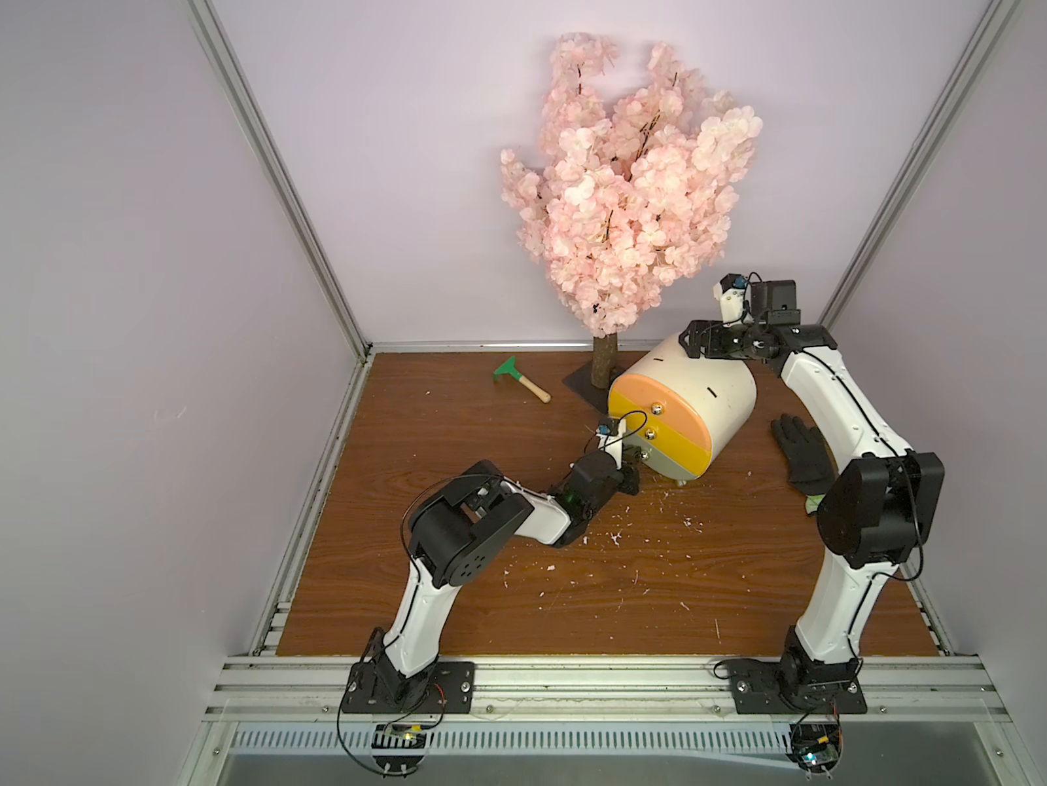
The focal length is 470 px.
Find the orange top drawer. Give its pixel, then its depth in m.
(665, 402), 0.839 m
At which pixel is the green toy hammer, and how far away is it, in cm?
(510, 365), 115.3 cm
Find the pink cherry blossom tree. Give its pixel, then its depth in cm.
(631, 177), 66.8 cm
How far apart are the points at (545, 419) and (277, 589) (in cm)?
62.1
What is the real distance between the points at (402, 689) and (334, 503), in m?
0.460
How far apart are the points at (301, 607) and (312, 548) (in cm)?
10.7
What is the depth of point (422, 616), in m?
0.580
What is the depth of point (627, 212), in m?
0.671
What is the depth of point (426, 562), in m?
0.562
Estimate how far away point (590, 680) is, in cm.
76.2
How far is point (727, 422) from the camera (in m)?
0.839
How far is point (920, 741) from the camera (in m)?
0.709
